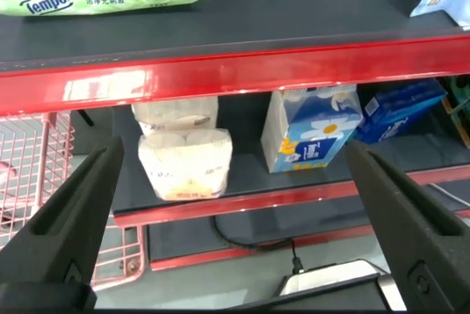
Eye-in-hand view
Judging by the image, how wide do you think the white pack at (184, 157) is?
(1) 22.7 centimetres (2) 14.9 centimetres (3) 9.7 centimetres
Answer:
(2)
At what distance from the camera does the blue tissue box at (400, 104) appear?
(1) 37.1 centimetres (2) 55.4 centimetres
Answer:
(2)
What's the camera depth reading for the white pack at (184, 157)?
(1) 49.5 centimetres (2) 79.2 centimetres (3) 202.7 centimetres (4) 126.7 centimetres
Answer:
(1)
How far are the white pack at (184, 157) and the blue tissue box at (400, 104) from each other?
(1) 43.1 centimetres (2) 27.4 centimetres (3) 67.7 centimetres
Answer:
(1)
